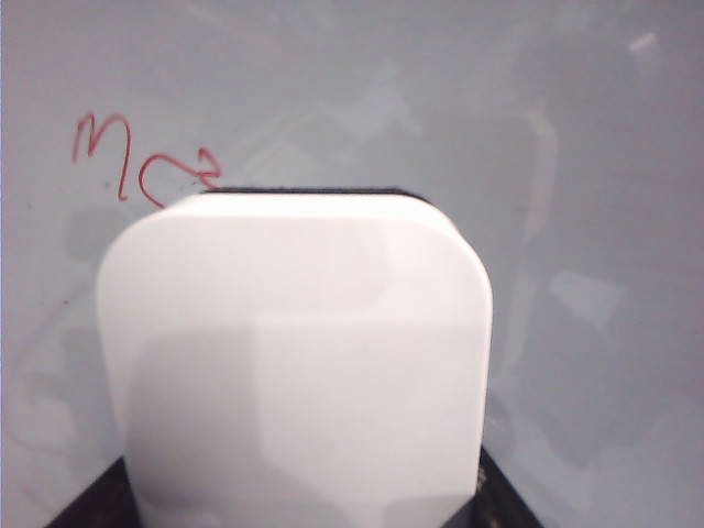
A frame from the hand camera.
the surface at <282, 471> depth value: 8.8 cm.
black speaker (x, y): Not visible.
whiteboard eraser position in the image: <295, 356>
